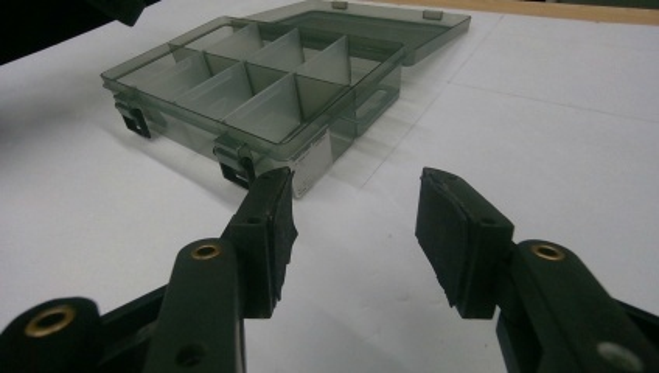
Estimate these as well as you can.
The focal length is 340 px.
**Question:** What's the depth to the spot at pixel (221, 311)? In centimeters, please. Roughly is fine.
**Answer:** Approximately 6 cm.

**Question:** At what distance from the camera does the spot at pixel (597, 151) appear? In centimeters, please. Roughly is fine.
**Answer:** 20 cm, roughly.

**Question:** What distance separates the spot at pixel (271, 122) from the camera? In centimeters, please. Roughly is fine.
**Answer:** Maybe 22 cm.

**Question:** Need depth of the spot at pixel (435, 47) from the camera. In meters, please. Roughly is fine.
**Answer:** Looks like 0.31 m.

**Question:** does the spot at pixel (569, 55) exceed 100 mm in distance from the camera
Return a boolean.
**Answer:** True

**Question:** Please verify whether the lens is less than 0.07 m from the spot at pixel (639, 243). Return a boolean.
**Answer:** False

